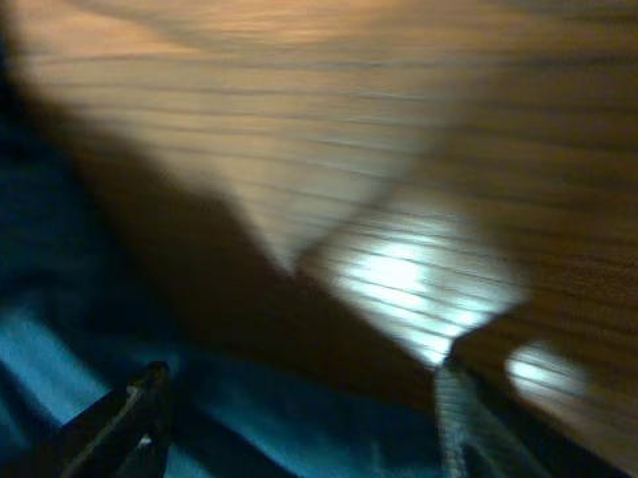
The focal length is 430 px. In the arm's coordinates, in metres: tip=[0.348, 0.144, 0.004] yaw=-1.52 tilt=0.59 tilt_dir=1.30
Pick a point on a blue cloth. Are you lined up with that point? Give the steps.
Blue cloth: at (24, 320)
Spot straight below the gripper: (341, 359)
Error right in the image ~ -0.086 m
Error up in the image ~ 0.002 m
Image right, in the arm's axes = (cos(yaw), sin(yaw)) = (cos(-1.52), sin(-1.52)) = (0.051, -0.999)
Image up, in the arm's axes = (-sin(yaw), cos(yaw)) = (0.999, 0.051)
Move = error right * image right + error up * image up = -0.086 * (0.051, -0.999) + 0.002 * (0.999, 0.051) = (-0.002, 0.086) m
New position = tip + move = (0.348, 0.144) + (-0.002, 0.086) = (0.346, 0.230) m
Distance to move = sqrt((-0.002)**2 + 0.086**2) = 0.086 m
Lined up (within 0.02 m)? 0.086 >= 0.02, so no
